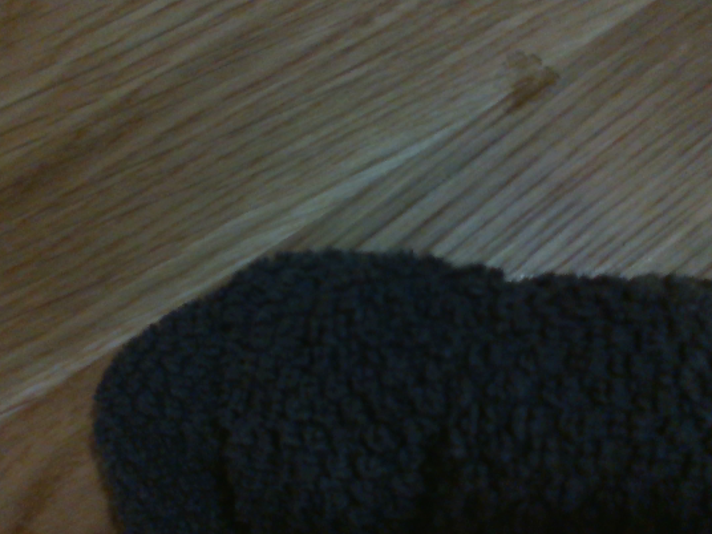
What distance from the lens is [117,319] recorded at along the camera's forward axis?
6.41 inches

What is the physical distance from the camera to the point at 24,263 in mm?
164

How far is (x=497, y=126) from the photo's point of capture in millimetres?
175

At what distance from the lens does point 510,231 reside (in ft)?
0.558

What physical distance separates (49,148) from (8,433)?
0.059m

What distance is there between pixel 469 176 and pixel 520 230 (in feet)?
0.052

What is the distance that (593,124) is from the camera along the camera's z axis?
0.576ft

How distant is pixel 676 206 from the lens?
0.568ft

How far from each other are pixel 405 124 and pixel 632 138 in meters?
0.049

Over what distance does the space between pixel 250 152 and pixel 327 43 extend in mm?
30

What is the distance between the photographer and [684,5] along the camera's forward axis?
18.2cm

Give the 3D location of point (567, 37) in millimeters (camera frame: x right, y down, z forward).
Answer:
(47, -51, 179)

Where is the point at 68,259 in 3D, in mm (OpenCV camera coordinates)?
(-59, -2, 165)

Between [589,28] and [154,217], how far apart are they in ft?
0.339

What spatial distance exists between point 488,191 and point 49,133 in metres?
0.093

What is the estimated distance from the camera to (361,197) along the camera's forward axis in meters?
0.170

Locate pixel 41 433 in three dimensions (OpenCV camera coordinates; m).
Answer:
(-0.061, 0.033, 0.158)

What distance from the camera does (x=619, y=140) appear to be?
175 mm
